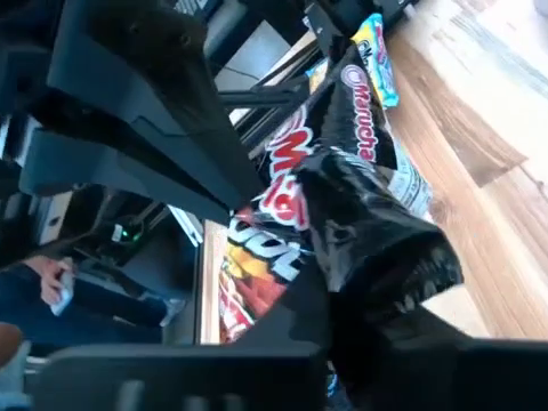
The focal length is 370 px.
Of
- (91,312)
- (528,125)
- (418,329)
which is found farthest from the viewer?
(91,312)

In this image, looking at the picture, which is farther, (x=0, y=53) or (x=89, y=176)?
(x=89, y=176)

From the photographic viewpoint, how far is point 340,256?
0.083 m

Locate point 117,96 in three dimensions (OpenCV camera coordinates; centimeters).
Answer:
(-5.3, -3.7, 12.9)

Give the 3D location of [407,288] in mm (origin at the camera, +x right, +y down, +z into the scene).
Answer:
(28, 18, 76)

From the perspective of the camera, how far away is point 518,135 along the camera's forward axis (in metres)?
0.272

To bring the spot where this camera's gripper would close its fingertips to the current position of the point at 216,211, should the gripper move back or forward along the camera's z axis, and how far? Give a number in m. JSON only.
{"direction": "forward", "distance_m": 0.031}

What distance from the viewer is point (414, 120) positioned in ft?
1.194

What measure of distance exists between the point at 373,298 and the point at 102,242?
775 mm

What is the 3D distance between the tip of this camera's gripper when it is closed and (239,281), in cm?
3.6

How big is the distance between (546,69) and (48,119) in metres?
0.342

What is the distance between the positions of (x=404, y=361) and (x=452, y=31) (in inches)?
16.85

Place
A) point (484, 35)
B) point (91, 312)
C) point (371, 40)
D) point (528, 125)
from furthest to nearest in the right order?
1. point (91, 312)
2. point (371, 40)
3. point (484, 35)
4. point (528, 125)

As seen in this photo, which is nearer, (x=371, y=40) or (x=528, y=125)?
(x=528, y=125)

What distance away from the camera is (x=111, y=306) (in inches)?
55.17

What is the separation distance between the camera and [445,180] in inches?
11.99

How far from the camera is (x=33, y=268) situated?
1.331 m

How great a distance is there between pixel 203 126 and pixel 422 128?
0.283 m

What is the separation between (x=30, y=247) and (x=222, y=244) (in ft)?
1.186

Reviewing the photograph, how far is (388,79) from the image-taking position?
0.402m

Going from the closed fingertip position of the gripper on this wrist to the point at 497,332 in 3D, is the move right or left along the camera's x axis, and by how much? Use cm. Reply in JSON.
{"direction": "right", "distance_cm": 12.4}

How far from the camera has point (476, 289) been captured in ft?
0.805

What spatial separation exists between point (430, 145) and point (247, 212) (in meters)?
0.266

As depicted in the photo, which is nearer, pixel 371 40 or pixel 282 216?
pixel 282 216

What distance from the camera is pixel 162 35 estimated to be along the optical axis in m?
0.141

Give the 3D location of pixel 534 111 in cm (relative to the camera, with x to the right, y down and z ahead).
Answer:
(20.4, -7.4, 27.0)

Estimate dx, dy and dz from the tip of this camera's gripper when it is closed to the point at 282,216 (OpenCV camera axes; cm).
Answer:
(-1.6, -1.6, 1.2)
